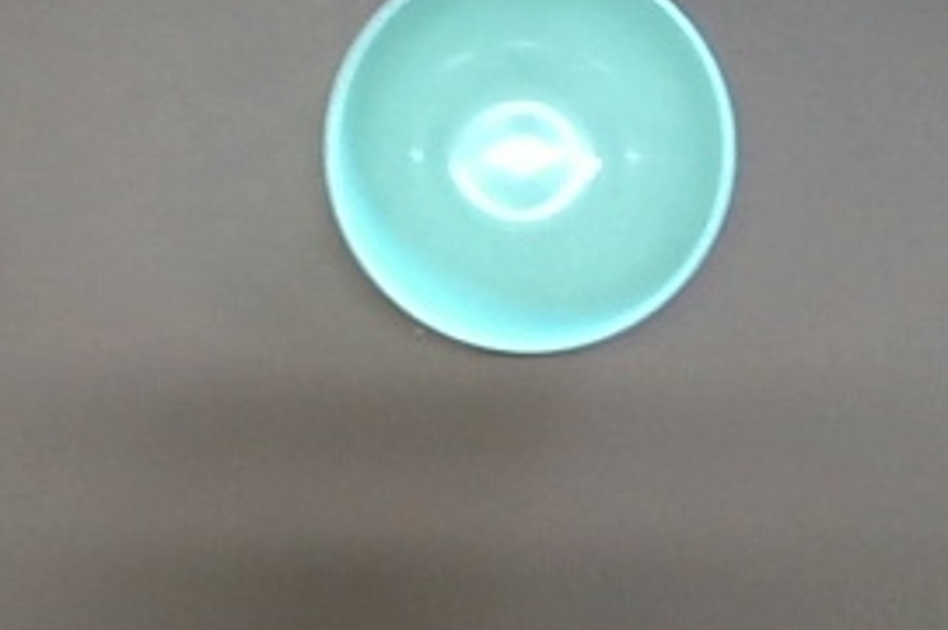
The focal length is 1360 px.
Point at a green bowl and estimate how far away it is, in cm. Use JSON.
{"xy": [533, 134], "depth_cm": 49.0}
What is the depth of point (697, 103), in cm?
45.6
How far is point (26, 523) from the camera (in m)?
0.513
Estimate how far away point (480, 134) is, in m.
0.490
